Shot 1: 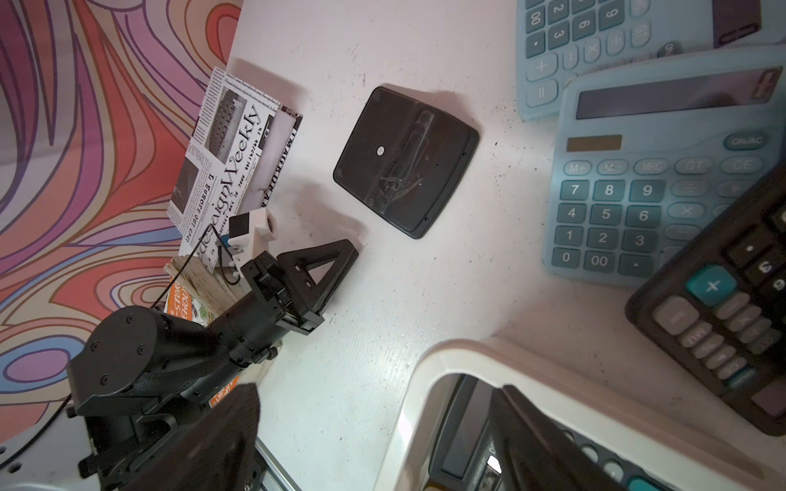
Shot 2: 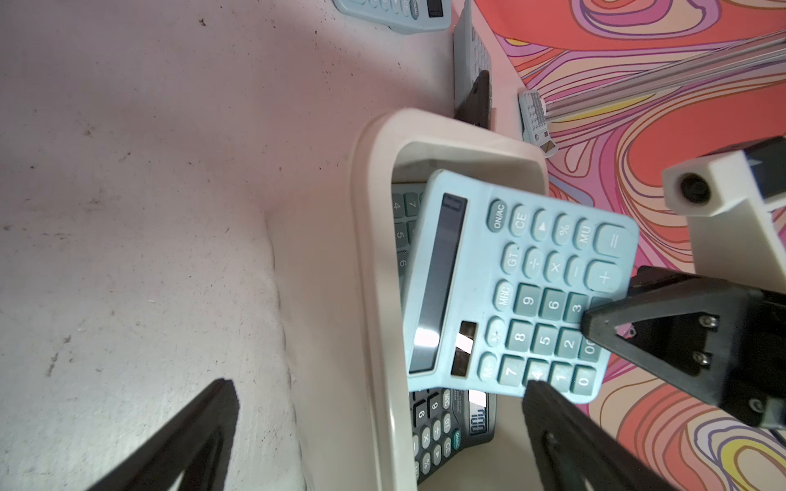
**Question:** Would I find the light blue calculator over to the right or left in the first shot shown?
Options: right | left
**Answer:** right

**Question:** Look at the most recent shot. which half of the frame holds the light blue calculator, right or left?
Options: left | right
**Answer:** right

